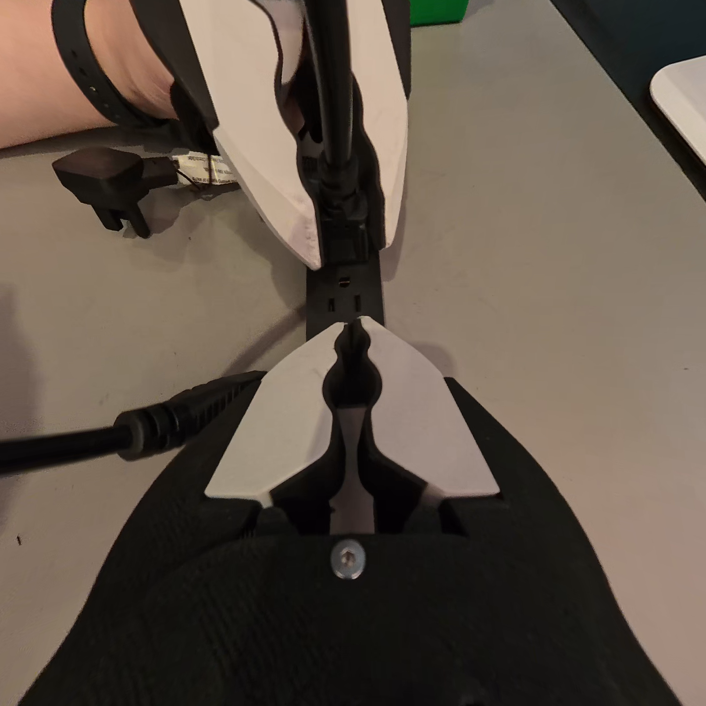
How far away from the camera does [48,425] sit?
6.33 inches

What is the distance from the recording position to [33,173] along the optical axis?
8.41 inches

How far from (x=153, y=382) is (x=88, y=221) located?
12.9 centimetres

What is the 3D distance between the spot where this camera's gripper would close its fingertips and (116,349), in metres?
0.139

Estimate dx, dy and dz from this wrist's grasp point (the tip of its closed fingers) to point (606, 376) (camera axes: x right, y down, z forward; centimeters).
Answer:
(13.4, 1.8, 1.0)

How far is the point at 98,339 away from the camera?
17.4 cm

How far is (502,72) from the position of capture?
8.72 inches

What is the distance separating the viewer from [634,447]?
14.5 cm

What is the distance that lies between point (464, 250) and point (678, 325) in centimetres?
12.1

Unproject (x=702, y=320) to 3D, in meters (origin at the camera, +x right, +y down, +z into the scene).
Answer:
(0.190, -0.017, 0.161)

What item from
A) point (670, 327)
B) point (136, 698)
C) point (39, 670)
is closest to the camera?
point (136, 698)

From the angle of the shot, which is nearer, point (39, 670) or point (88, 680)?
point (88, 680)

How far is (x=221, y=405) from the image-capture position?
4.71 inches

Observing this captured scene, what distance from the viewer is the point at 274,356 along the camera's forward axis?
167mm

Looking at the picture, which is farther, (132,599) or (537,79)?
(537,79)

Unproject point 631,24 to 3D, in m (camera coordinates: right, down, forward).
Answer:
(0.216, -0.254, 0.230)

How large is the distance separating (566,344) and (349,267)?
125 millimetres

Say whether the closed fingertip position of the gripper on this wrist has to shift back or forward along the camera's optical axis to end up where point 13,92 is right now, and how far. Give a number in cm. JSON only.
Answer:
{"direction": "forward", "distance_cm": 3.3}

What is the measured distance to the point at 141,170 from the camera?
0.557ft

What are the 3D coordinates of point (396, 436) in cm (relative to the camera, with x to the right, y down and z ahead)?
(1.1, 2.2, 7.8)

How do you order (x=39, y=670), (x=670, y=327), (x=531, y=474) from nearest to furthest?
(x=531, y=474)
(x=39, y=670)
(x=670, y=327)

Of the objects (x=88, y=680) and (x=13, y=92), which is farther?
(x=13, y=92)

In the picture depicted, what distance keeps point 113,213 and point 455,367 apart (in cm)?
22.1

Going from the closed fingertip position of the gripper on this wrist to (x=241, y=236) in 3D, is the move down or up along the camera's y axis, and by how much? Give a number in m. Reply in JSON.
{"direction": "up", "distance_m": 0.069}

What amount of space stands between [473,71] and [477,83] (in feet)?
0.041

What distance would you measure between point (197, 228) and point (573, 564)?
0.764 ft

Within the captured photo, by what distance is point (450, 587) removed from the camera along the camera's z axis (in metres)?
0.047
